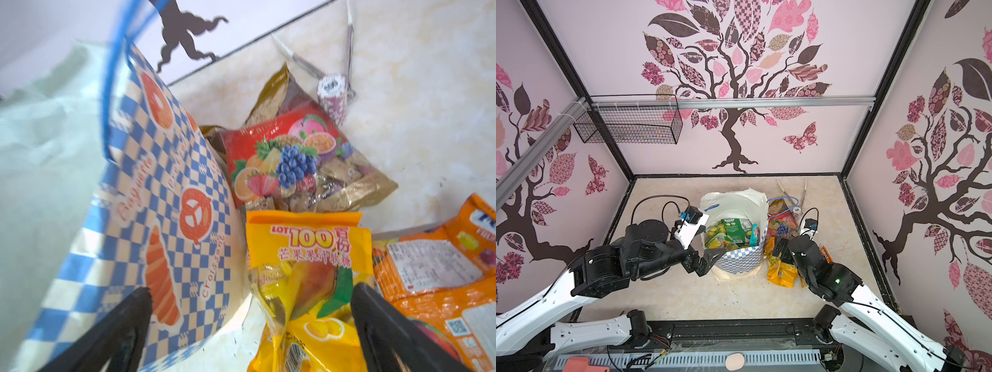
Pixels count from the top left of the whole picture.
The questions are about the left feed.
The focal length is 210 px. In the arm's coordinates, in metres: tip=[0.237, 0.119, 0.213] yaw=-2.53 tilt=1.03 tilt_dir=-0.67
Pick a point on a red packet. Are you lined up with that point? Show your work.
Red packet: pixel (283, 154)
Spot straight below the gripper: (300, 295)
Error right in the image ≈ -0.014 m
Error up in the image ≈ 0.160 m
Image right, in the arm's axes = (cos(yaw), sin(yaw)) = (cos(-2.53), sin(-2.53)) = (-0.819, -0.574)
Image up, in the arm's axes = (-sin(yaw), cos(yaw)) = (0.574, -0.819)
Move = error right × image right + error up × image up = -0.014 × (-0.819, -0.574) + 0.160 × (0.574, -0.819) = (0.103, -0.123) m
New position = tip + move = (0.237, 0.119) + (0.103, -0.123) = (0.340, -0.004) m
Length of the move = √(0.103² + (-0.123)²) = 0.160 m
Lined up (within 0.02 m)? 0.160 ≥ 0.02, so no
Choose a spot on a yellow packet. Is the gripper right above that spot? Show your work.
Yellow packet: pixel (303, 257)
Spot straight below the gripper: (300, 295)
Error right in the image ≈ 0.005 m
Error up in the image ≈ 0.028 m
Image right, in the arm's axes = (cos(yaw), sin(yaw)) = (cos(-2.53), sin(-2.53)) = (-0.819, -0.574)
Image up, in the arm's axes = (-sin(yaw), cos(yaw)) = (0.574, -0.819)
Move = error right × image right + error up × image up = 0.005 × (-0.819, -0.574) + 0.028 × (0.574, -0.819) = (0.012, -0.026) m
New position = tip + move = (0.237, 0.119) + (0.012, -0.026) = (0.249, 0.093) m
Length of the move = √(0.012² + (-0.026)²) = 0.029 m
Lined up (within 0.02 m)? 0.029 ≥ 0.02, so no
